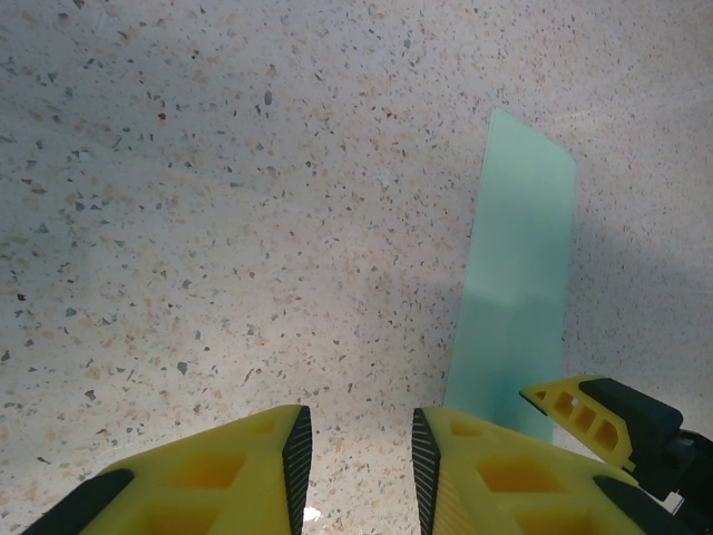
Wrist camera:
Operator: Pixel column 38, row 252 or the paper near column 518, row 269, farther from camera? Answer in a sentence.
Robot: Depth comparison of pixel column 38, row 252 and the paper near column 518, row 269: the farther is the paper near column 518, row 269.
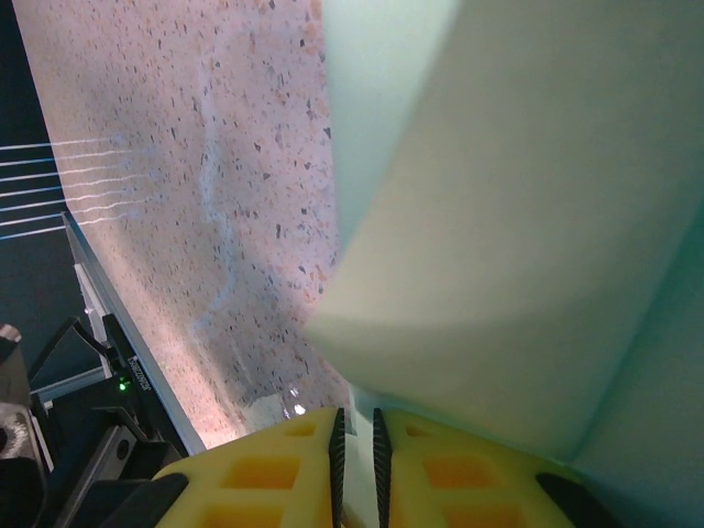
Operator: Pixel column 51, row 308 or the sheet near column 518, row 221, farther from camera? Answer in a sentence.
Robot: Depth comparison of pixel column 51, row 308 and the sheet near column 518, row 221: the farther is pixel column 51, row 308.
